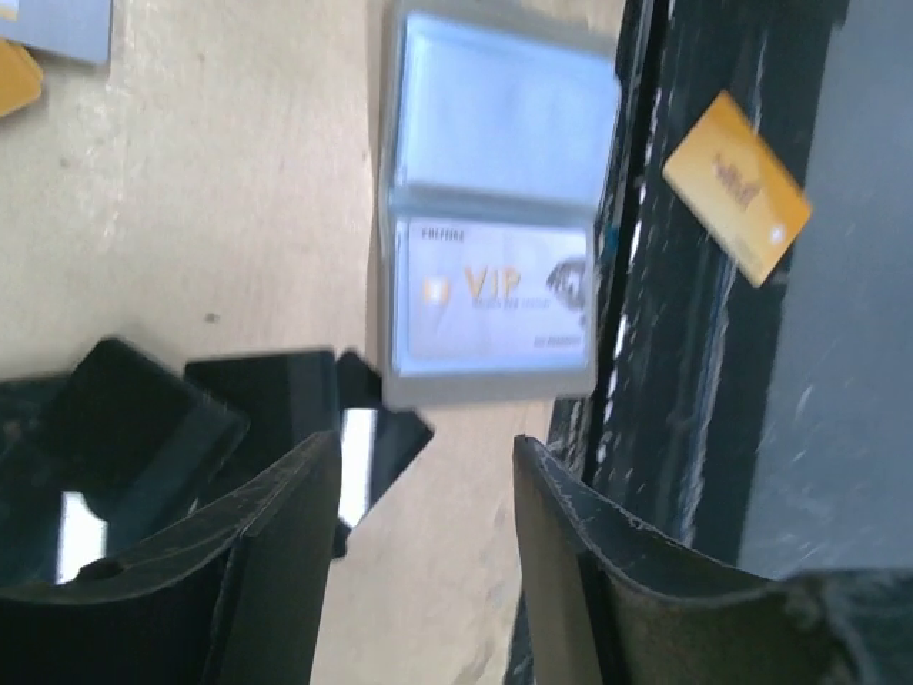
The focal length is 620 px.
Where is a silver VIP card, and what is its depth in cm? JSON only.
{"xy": [495, 286], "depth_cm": 26.4}
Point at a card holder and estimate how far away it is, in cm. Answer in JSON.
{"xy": [504, 86], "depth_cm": 24.2}
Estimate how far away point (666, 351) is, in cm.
30.9
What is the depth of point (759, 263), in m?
0.32
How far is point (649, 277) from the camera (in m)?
0.30
